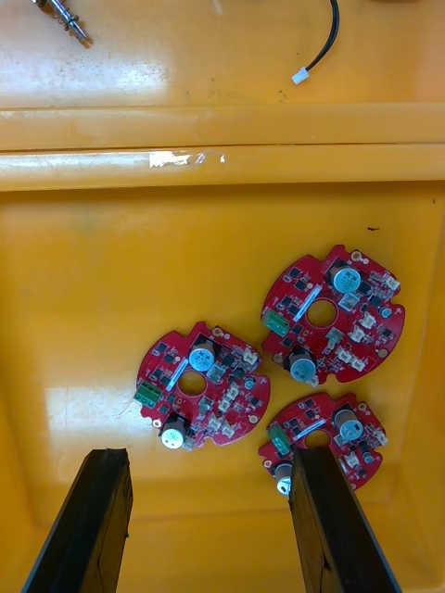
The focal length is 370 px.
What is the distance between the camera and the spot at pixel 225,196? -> 8.6 inches
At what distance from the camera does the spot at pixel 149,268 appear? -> 9.1 inches
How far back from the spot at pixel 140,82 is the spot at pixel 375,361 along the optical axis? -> 1.9 inches
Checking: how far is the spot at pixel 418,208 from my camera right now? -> 9.0 inches
